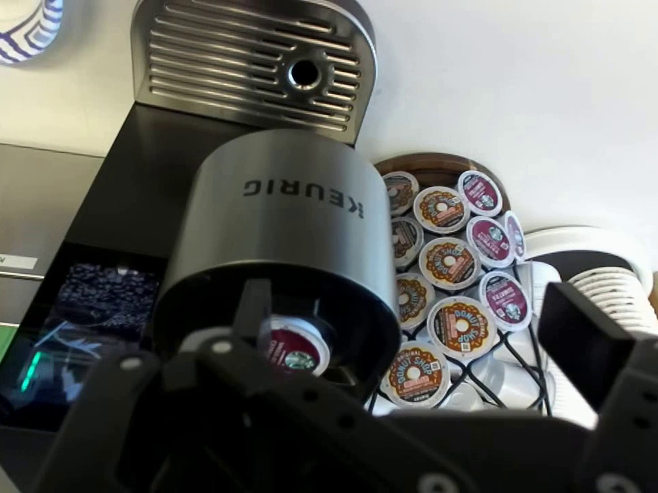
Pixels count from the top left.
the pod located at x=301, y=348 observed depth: 230mm
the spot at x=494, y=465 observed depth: 84mm
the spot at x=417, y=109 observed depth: 479mm
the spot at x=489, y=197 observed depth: 489mm
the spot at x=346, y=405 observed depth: 89mm
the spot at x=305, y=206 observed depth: 221mm
